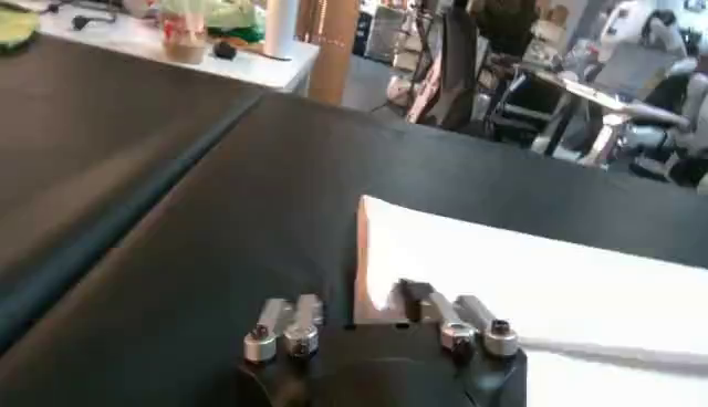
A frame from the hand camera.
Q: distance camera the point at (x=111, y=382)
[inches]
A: 6.0 inches
